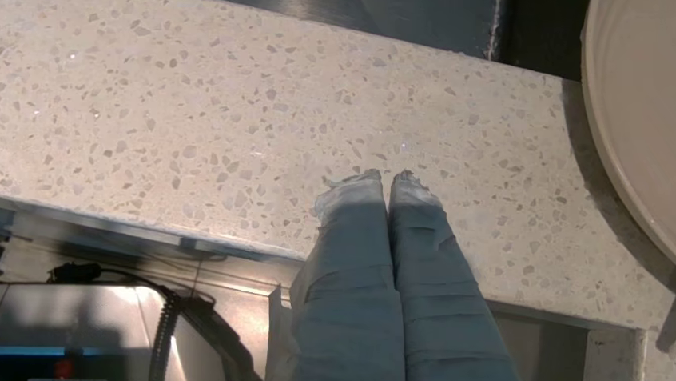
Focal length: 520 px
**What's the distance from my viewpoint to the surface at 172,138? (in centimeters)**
19.6

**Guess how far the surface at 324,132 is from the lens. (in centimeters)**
20.4

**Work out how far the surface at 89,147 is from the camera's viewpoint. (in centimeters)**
19.2

